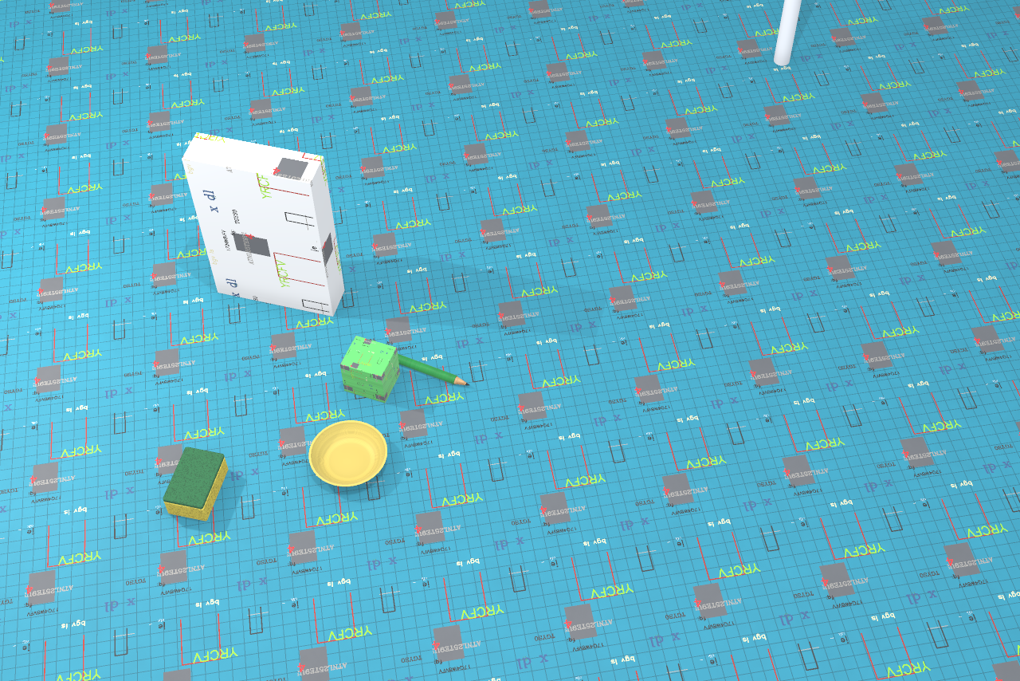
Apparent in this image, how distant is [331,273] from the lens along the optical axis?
6.868ft

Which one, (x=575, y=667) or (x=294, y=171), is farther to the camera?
(x=294, y=171)

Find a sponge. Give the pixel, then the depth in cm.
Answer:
(195,483), 192.4 cm

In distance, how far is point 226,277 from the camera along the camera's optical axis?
214.1 centimetres

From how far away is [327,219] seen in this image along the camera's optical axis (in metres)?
2.03

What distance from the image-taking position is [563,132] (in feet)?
7.84

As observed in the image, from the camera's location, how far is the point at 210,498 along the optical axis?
1930 millimetres

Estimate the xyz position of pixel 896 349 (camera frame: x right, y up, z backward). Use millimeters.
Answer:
(579, -14, -2104)

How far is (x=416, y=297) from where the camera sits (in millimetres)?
2172

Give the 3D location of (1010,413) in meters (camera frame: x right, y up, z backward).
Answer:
(0.723, -0.105, -2.032)

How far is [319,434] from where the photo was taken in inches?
78.39

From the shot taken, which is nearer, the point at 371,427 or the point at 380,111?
the point at 371,427

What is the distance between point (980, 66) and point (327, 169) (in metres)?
1.16

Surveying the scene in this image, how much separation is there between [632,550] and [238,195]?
2.419ft

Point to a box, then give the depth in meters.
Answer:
(370, 368), 2.007 meters

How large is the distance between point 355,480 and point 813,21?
124.4 cm

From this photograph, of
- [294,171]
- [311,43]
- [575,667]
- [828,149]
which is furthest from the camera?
[311,43]

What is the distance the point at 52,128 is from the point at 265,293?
1.845 ft

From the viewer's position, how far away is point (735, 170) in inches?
91.84
